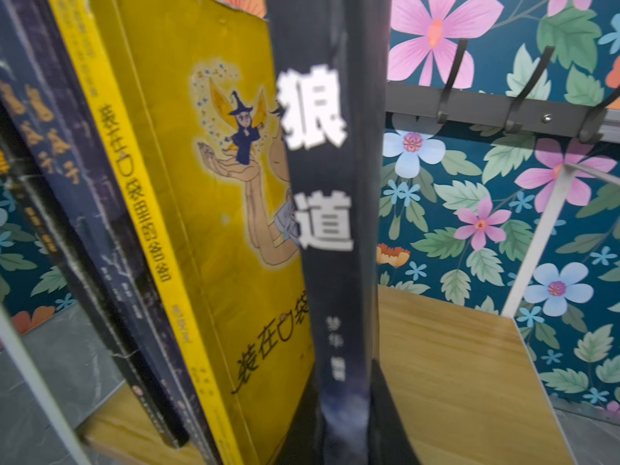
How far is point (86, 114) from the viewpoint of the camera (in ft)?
0.30

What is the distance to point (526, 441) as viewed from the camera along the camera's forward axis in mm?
155

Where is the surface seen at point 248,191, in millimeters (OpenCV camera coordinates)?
(-30, -20, 135)

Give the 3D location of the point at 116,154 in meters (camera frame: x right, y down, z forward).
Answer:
(-0.062, -0.024, 0.091)

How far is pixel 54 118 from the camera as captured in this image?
3.61 inches

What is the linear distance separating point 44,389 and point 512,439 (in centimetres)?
26.1

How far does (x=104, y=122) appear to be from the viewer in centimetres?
8.8

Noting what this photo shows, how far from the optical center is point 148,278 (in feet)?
0.37

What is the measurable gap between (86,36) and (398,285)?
0.43 m

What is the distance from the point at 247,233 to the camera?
133 millimetres

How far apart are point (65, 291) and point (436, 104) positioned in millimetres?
740

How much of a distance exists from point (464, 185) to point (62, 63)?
1.263ft

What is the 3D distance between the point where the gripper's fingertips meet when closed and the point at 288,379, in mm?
79

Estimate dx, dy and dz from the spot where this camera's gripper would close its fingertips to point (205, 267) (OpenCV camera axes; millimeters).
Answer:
(-53, -35, 16)

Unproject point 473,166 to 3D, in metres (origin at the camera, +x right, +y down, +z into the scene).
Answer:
(0.220, -0.083, 0.327)

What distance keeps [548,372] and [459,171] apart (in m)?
0.36

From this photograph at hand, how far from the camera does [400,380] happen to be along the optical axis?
0.19 metres

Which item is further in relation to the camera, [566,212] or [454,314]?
[566,212]

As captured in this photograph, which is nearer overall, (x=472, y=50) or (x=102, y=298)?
(x=102, y=298)

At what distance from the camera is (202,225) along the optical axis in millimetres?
110

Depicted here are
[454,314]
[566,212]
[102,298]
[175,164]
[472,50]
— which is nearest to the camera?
[175,164]

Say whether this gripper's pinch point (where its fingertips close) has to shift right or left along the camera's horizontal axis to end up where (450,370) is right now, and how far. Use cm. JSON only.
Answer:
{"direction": "right", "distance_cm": 10.1}

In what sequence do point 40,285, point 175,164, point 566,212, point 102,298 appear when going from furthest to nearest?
1. point 40,285
2. point 566,212
3. point 102,298
4. point 175,164

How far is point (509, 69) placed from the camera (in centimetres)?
27.1

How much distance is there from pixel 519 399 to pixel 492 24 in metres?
0.34

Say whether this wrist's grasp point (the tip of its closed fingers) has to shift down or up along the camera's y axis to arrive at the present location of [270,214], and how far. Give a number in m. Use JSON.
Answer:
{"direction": "up", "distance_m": 0.058}

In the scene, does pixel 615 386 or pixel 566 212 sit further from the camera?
pixel 615 386
